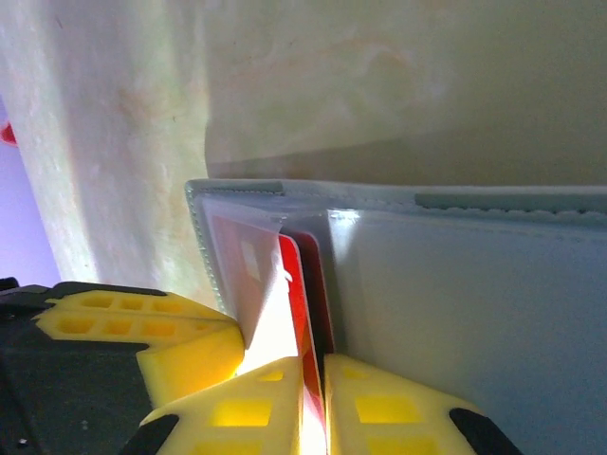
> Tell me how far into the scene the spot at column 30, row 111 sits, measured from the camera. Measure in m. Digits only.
0.339
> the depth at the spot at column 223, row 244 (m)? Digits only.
0.127
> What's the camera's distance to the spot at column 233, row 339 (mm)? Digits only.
131
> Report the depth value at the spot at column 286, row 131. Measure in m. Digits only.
0.103
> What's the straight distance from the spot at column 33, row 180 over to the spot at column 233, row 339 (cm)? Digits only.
43.7
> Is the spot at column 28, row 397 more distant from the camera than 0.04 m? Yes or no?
Yes
